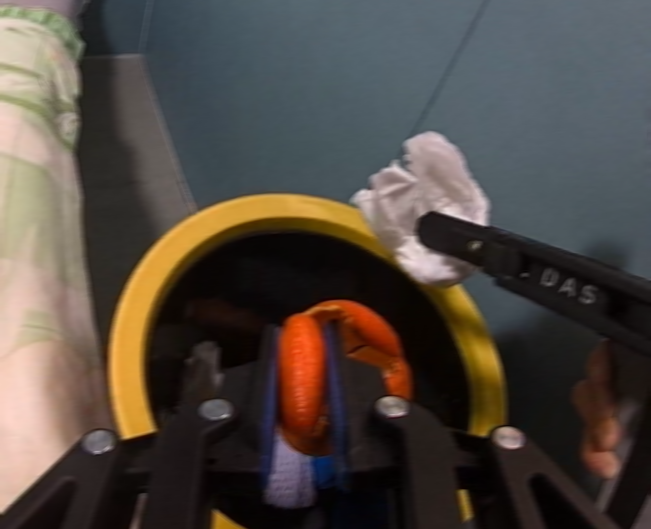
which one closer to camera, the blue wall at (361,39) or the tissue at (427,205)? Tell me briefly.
The tissue is closer.
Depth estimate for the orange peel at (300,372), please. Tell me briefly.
It's roughly 10.3 centimetres from the lens.
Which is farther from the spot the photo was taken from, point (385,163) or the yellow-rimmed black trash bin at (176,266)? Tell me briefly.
Point (385,163) is further away.
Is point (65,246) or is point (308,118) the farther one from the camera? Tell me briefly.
I think point (308,118).
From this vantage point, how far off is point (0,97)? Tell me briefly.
Roughly 27.0 centimetres.
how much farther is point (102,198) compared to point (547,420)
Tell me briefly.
Around 58.8 centimetres, I think.
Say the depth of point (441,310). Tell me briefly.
Point (441,310) sits about 30.9 centimetres away.
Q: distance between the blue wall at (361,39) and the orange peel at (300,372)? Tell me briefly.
~40.8 centimetres
